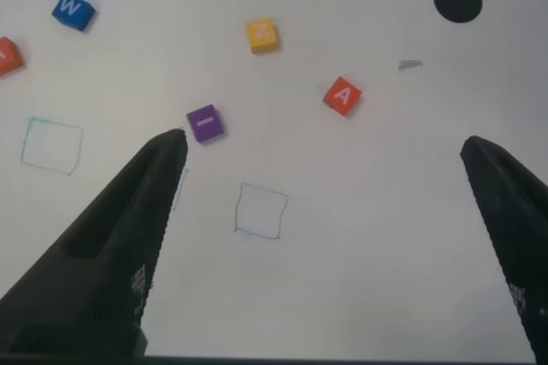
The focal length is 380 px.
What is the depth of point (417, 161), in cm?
41.1
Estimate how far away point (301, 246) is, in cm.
38.9
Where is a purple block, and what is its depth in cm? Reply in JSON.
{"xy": [207, 126], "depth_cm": 38.7}
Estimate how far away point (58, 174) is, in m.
0.385
